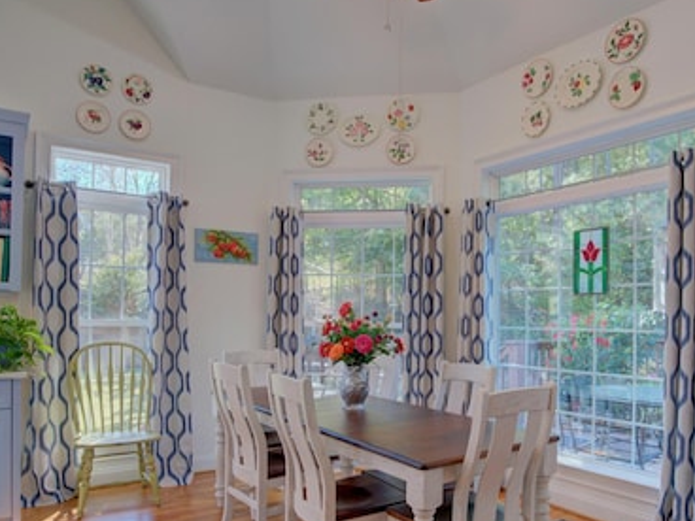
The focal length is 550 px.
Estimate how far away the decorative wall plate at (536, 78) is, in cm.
380.1
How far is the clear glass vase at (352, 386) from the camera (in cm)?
301.2
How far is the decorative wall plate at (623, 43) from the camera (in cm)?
327.5
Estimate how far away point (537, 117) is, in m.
3.803
